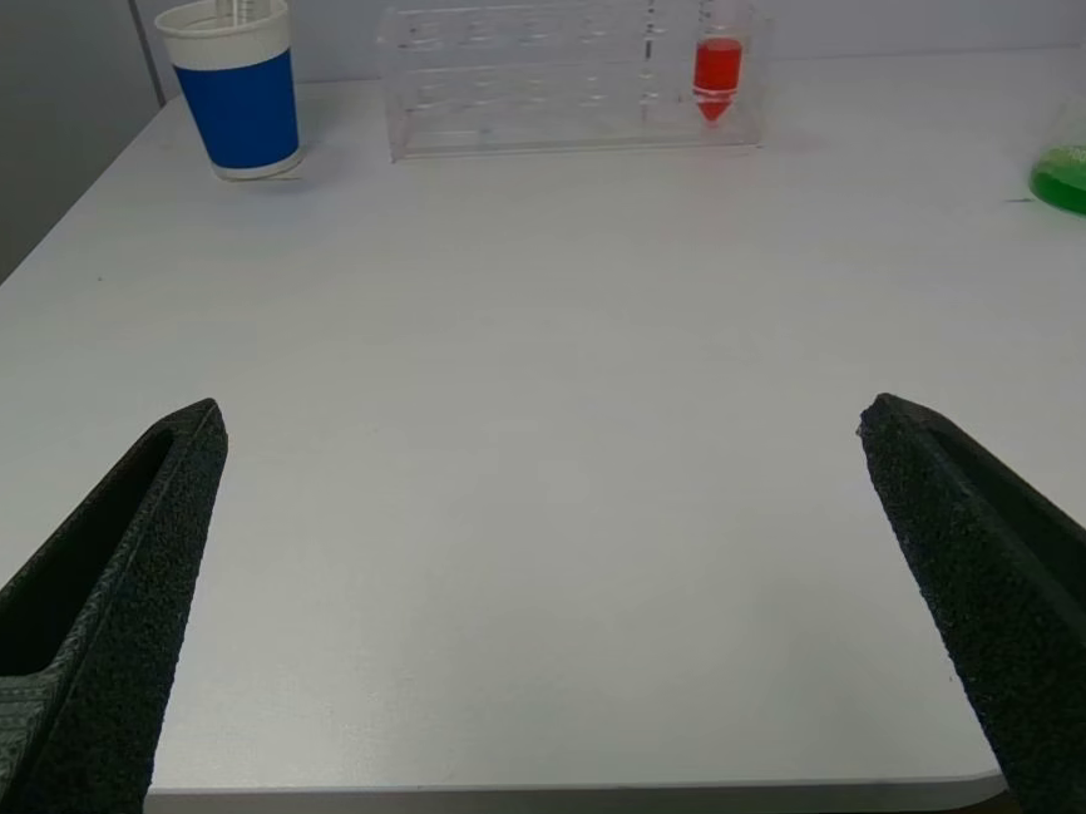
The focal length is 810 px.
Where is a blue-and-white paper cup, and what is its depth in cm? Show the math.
Pixel: (237, 88)
Opposite edges: (182, 93), (292, 84)
Size in the image = √((292 − 182)² + (93 − 84)²) = 110 px
Actual size ≈ 6.7 cm
Depth = focal length × actual size / size in the image = 810 × 6.7 / 110 = 49.3 cm
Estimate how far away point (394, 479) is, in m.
0.318
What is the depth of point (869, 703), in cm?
23.5
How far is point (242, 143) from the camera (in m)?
0.514
